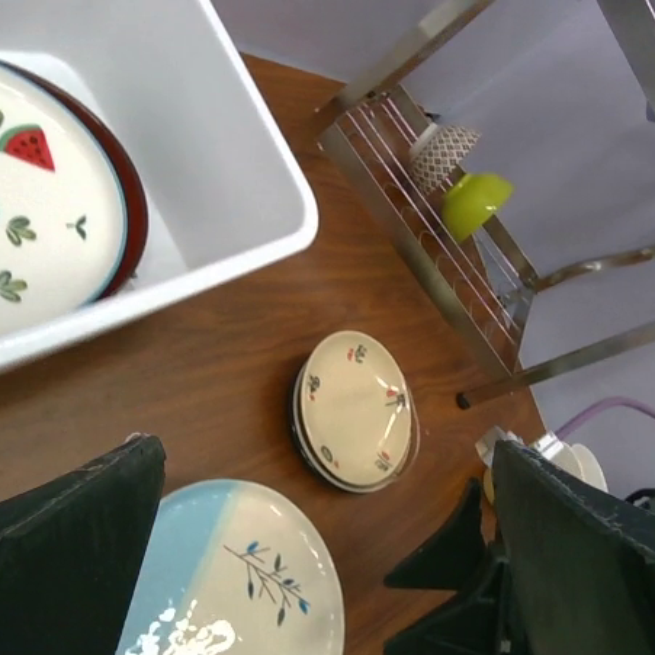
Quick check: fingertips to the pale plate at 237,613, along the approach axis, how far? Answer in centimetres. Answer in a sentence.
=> Along the gripper's pointing direction, the pale plate at 237,613 lies ahead of the fingertips by 5.2 centimeters.
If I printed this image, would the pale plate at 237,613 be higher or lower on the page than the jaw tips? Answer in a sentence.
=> In the image, the pale plate at 237,613 appears lower than the jaw tips.
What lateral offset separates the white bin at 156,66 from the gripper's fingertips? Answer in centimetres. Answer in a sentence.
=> Taken left-right from the claw, the white bin is located 15.1 centimeters left.
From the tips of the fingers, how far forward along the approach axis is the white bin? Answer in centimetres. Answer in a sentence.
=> Only counting the approach direction, the white bin is forward of the fingertip plane by 39.2 centimeters.
